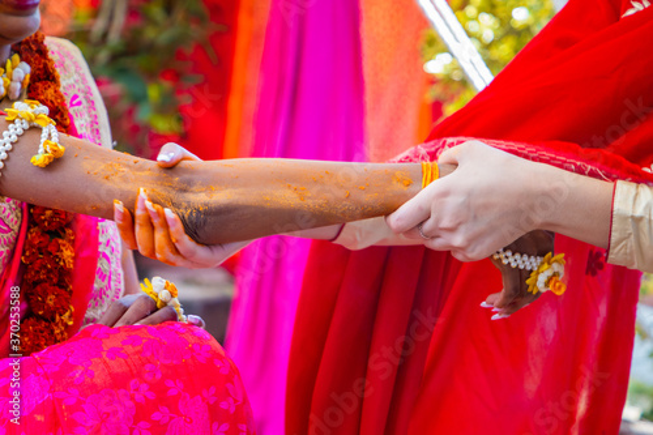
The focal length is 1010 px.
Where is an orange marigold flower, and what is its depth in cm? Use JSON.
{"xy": [48, 301], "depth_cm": 102.2}
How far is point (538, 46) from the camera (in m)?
1.130
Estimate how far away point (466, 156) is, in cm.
98.7
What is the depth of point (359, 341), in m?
1.129
